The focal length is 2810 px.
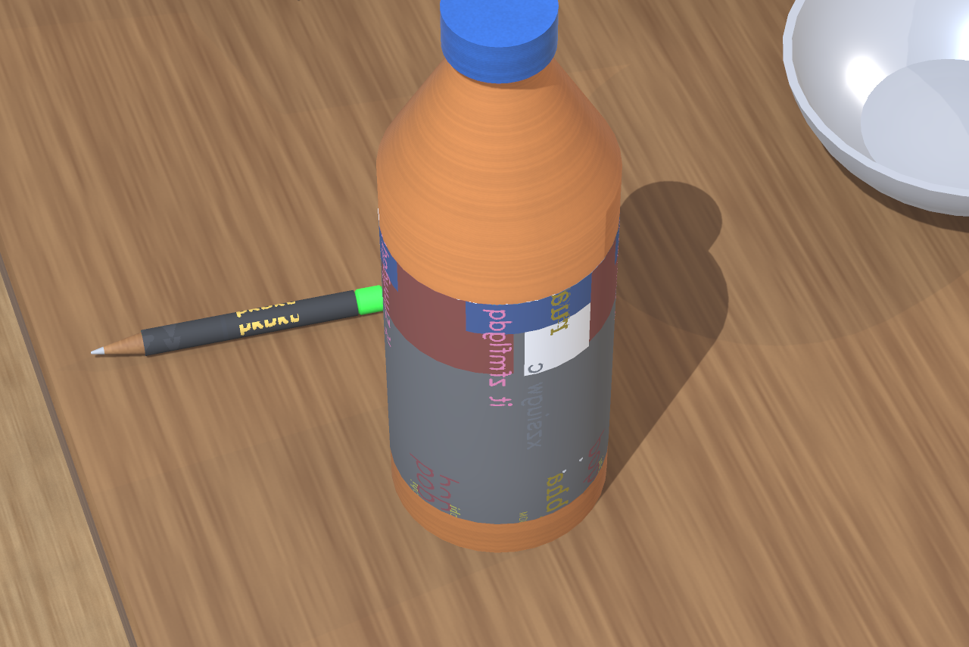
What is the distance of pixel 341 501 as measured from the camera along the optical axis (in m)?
0.853

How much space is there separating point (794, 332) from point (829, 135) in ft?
0.209

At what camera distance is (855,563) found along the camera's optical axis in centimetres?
83.9

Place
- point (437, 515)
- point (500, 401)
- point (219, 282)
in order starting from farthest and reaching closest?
1. point (219, 282)
2. point (437, 515)
3. point (500, 401)

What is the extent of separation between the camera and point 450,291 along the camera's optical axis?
750 millimetres

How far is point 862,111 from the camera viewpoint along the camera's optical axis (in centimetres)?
94.9

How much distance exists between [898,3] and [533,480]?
0.248 m

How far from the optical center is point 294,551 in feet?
2.763

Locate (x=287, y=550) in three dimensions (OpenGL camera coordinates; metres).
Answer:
(-0.059, -0.068, -0.842)

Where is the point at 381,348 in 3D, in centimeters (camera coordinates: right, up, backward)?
(-3.3, -0.8, -89.1)

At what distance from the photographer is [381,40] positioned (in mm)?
977

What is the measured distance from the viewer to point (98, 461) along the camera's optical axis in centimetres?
86.3

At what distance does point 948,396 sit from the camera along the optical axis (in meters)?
0.878

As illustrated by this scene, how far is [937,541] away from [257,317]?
8.79 inches

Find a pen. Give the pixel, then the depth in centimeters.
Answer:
[248,323], 88.8 centimeters

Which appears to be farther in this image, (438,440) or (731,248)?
(731,248)

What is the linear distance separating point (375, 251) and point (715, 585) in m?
0.167

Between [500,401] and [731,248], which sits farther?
[731,248]
